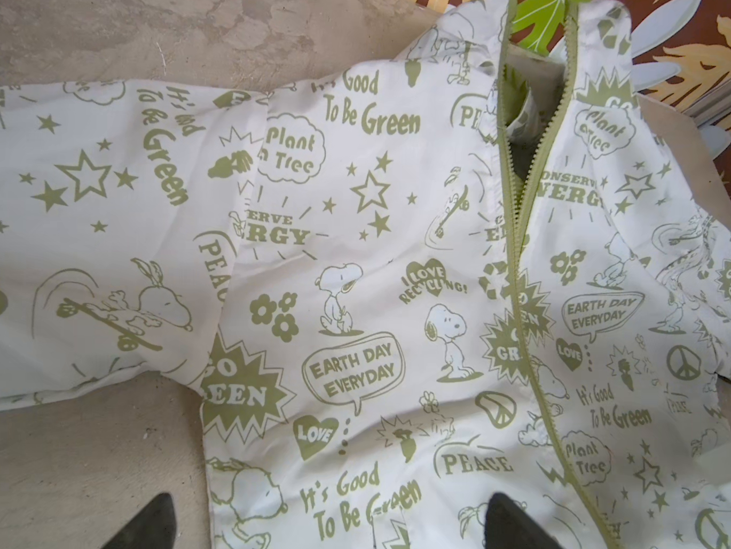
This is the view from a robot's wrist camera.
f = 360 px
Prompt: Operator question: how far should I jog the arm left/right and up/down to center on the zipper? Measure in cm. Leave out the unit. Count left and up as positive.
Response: -14.9, 1.6

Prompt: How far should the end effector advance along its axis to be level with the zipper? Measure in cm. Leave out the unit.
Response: 22.2

